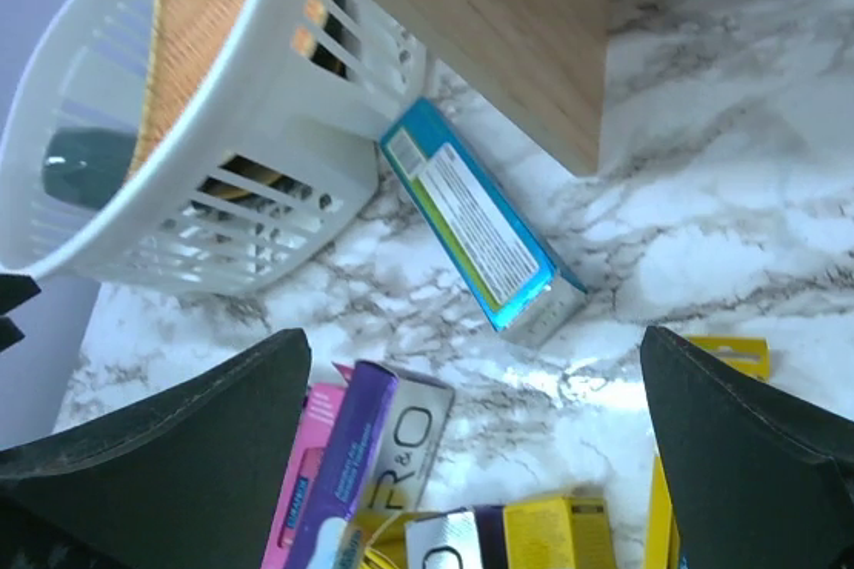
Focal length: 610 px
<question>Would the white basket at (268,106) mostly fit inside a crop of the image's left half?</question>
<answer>yes</answer>
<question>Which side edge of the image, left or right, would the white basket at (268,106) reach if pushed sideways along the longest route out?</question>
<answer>right</answer>
